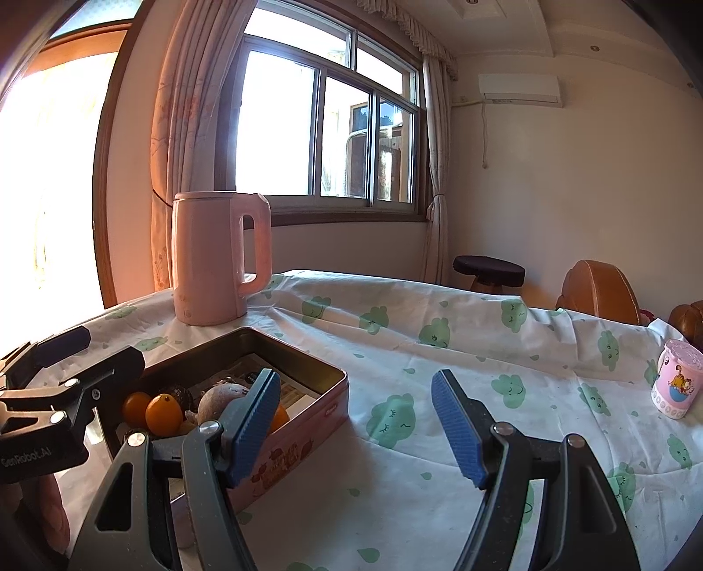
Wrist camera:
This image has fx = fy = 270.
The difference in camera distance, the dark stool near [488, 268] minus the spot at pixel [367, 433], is 157.9 centimetres.
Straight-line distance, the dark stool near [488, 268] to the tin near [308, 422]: 193.0 centimetres.
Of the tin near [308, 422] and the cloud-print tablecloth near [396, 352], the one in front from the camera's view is the tin.
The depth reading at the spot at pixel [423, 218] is 221.7 centimetres.
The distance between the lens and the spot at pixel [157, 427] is 15.4 centimetres.
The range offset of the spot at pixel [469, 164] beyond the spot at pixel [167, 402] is 196.1 centimetres.
